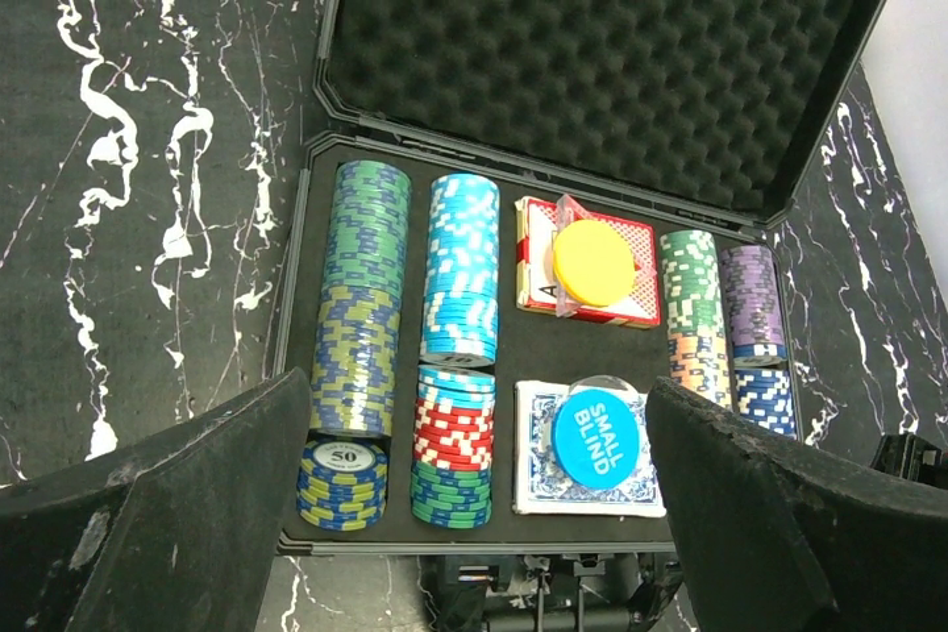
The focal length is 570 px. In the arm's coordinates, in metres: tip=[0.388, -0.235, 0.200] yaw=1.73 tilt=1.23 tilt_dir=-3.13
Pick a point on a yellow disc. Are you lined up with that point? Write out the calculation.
Yellow disc: at (595, 266)
Where the gripper would land if it went straight down: (369, 438)
Offset right in the picture: about 0.113 m
Offset up in the picture: about 0.095 m
Picture right, in the arm's axes = (cos(yaw), sin(yaw)) = (cos(1.73), sin(1.73)) = (-0.159, 0.987)
Picture up, in the arm's axes = (-sin(yaw), cos(yaw)) = (-0.987, -0.159)
Move = offset right * picture right + offset up * picture up = 0.113 * (-0.159, 0.987) + 0.095 * (-0.987, -0.159) = (-0.112, 0.096) m
New position = tip + move = (0.388, -0.235) + (-0.112, 0.096) = (0.276, -0.139) m
Length of the move = sqrt((-0.112)^2 + 0.096^2) = 0.148 m
Lined up (within 0.02 m)? 0.148 >= 0.02, so no
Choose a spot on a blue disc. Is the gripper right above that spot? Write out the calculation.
Blue disc: at (595, 420)
Where the gripper would land if it went straight down: (369, 438)
Offset right in the picture: about 0.110 m
Offset up in the picture: about 0.013 m
Picture right, in the arm's axes = (cos(yaw), sin(yaw)) = (cos(1.73), sin(1.73)) = (-0.159, 0.987)
Picture up, in the arm's axes = (-sin(yaw), cos(yaw)) = (-0.987, -0.159)
Move = offset right * picture right + offset up * picture up = 0.110 * (-0.159, 0.987) + 0.013 * (-0.987, -0.159) = (-0.030, 0.107) m
New position = tip + move = (0.388, -0.235) + (-0.030, 0.107) = (0.358, -0.128) m
Length of the move = sqrt((-0.030)^2 + 0.107^2) = 0.111 m
Lined up (within 0.02 m)? 0.111 >= 0.02, so no
